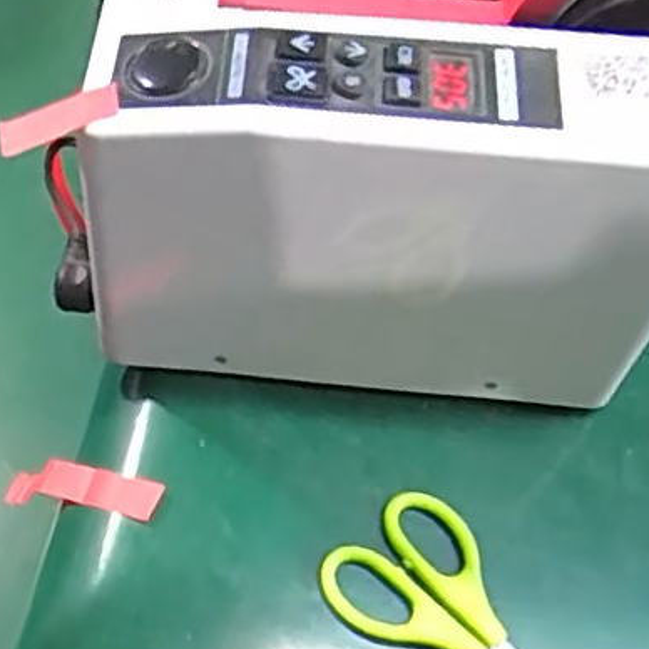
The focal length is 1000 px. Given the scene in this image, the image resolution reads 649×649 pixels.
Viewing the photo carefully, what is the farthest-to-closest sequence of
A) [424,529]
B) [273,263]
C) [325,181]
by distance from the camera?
[424,529], [273,263], [325,181]

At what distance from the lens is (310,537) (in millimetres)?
382

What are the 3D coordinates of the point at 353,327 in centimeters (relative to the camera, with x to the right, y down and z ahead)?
(1.0, 0.1, 38.1)

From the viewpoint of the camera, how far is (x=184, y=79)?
0.310 metres

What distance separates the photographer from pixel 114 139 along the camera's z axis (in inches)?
12.03

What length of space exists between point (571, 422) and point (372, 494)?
9.1 cm

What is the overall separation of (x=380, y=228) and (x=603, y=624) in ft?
0.559

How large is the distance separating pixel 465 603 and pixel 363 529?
1.81 inches

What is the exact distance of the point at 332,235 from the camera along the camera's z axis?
0.337 metres

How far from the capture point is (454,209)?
1.061ft

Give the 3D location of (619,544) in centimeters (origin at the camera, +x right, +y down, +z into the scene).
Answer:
(11.1, 8.4, 39.5)

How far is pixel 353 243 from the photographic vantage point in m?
0.339

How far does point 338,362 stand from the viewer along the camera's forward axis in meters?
0.401

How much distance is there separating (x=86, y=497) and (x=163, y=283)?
3.79 inches

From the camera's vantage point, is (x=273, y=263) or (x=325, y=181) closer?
(x=325, y=181)

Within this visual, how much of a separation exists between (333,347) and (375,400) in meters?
0.044

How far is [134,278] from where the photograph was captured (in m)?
0.367

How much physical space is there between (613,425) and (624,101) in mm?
153

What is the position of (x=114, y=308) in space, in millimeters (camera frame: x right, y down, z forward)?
(-82, -6, 382)

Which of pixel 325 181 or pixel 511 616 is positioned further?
pixel 511 616

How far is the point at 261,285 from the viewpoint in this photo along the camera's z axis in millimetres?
365

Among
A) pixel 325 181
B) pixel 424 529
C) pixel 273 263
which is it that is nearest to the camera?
pixel 325 181
